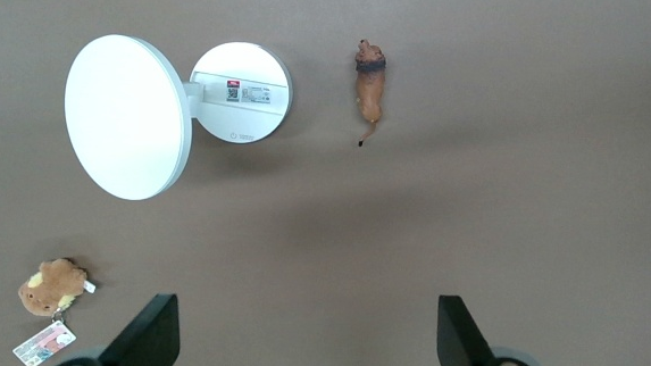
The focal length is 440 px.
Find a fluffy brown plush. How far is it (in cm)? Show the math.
Pixel: (55, 287)
Edges: (39, 273), (70, 304)
Size in the image = sqrt((70 - 39)^2 + (304 - 273)^2) = 44 px
Real size: about 5.7 cm
Depth = focal length * real size / size in the image = 440 * 5.7 / 44 = 57.0 cm
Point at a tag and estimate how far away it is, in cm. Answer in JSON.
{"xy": [55, 338], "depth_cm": 61.0}
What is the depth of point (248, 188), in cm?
56.8
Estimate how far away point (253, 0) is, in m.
0.523
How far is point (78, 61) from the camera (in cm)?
31.4
